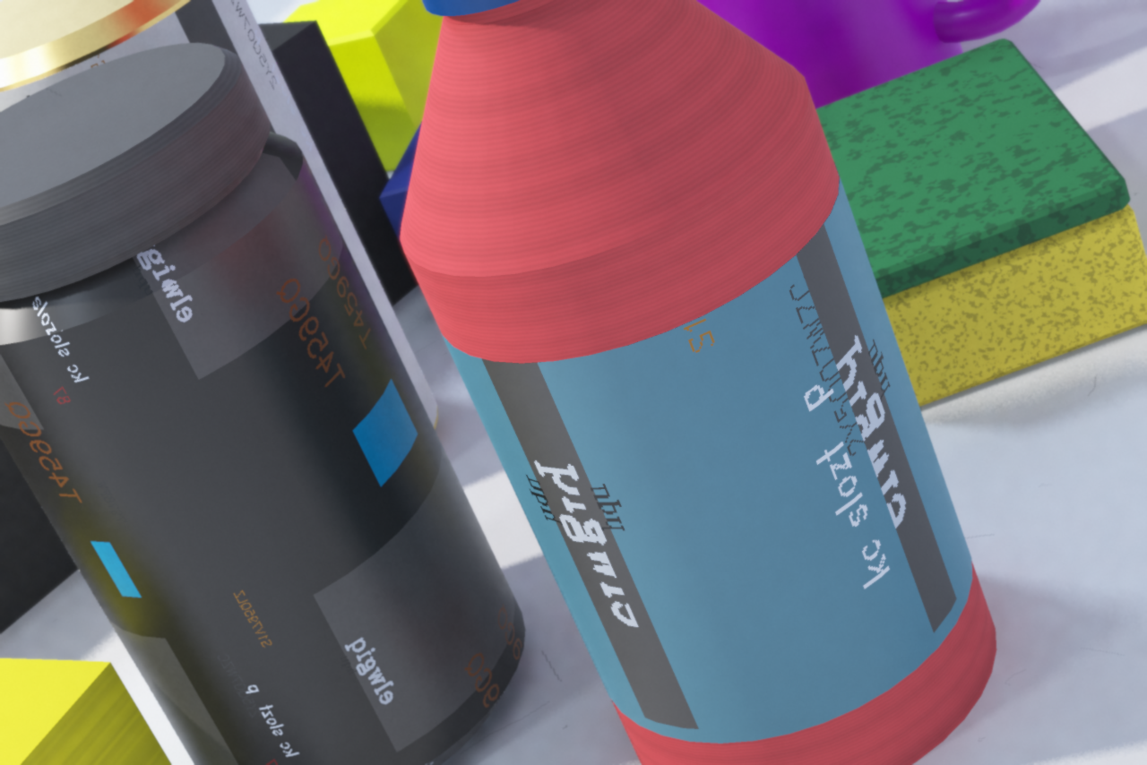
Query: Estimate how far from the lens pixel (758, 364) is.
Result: 29 centimetres
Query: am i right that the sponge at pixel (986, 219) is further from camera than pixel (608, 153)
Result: yes
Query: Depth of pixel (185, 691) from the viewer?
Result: 36 centimetres
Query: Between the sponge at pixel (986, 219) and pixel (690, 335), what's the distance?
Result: 13 centimetres
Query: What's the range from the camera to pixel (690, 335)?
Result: 29 centimetres
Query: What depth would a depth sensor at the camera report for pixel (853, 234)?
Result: 31 centimetres
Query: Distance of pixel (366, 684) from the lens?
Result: 36 centimetres
